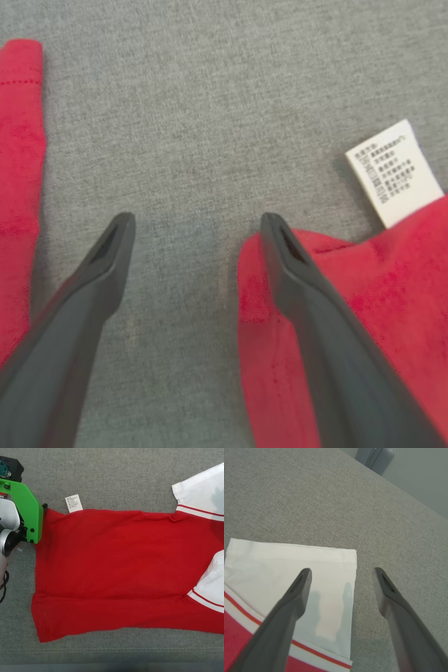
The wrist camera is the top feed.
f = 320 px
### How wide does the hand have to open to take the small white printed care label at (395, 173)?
Something like 1.0 inches.

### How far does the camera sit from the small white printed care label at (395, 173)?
Estimated at 4.4 inches.

